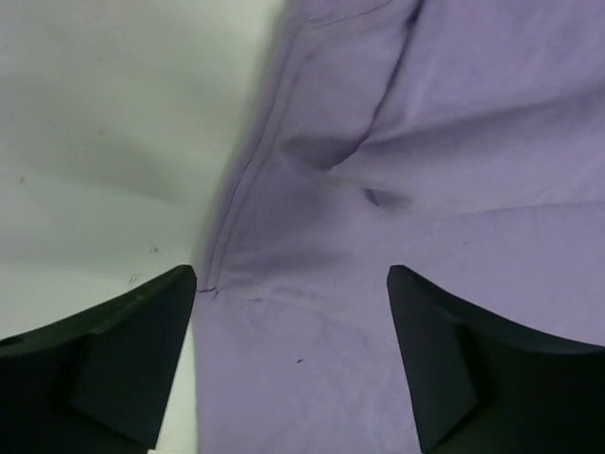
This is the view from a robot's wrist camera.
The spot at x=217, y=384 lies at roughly 9.2 in from the camera.
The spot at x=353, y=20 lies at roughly 5.7 in from the camera.
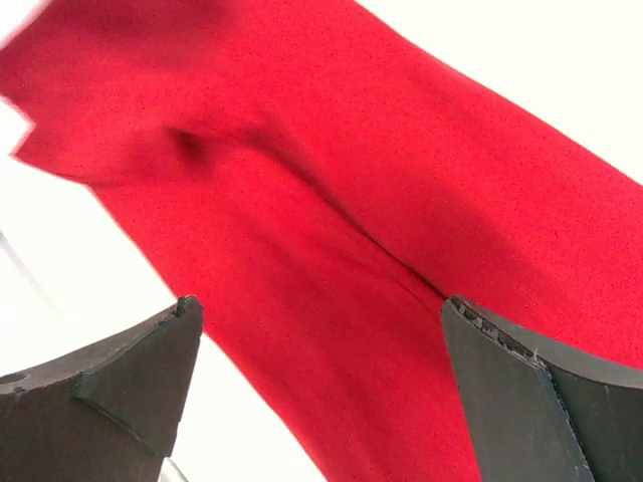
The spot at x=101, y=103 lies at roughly 12.9 in from the camera.
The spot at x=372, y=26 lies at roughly 9.6 in from the camera.
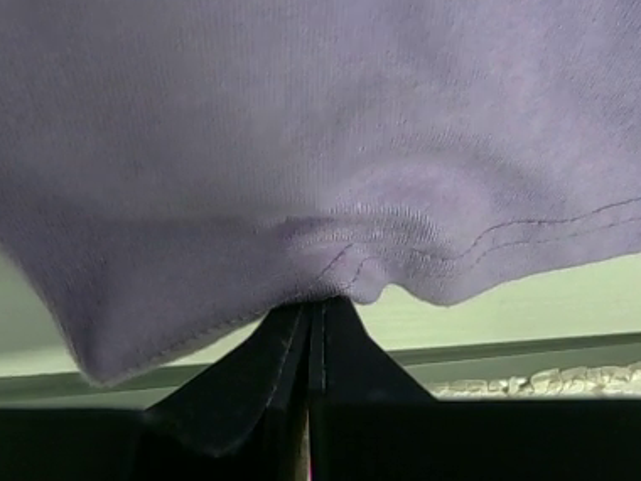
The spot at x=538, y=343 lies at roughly 8.1 in from the camera.
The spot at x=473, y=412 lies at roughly 1.3 in from the camera.
